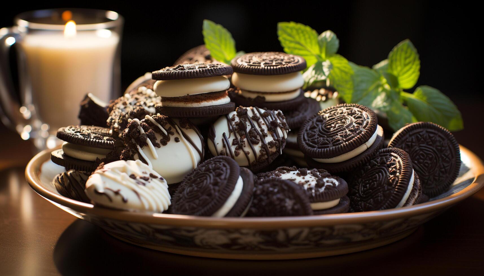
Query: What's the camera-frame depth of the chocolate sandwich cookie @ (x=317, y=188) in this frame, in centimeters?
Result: 36.5 cm.
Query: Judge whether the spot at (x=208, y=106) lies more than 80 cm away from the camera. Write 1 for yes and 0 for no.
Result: 0
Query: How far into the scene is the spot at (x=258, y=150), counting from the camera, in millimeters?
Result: 402 mm.
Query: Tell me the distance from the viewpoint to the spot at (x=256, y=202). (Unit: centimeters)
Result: 35.4 cm.
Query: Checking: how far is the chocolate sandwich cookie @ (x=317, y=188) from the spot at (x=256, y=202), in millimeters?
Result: 34 mm.
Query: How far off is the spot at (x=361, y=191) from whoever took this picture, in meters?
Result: 0.389 m.
